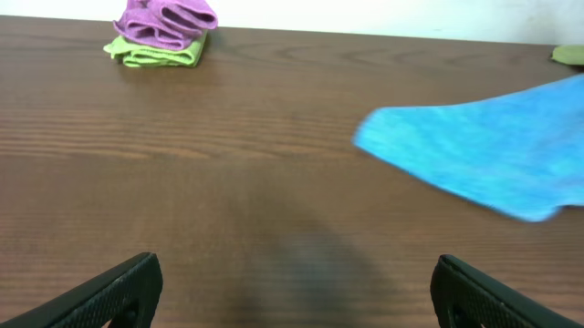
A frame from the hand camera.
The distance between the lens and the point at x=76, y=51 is 44.5cm.
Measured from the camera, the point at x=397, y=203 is 29.3cm away.
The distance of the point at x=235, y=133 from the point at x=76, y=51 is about 31.3cm.
